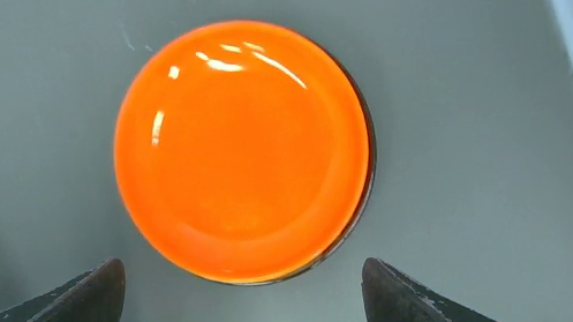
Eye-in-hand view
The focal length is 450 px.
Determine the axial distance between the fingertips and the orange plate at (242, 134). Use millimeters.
137 mm.
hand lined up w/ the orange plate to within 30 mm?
No.
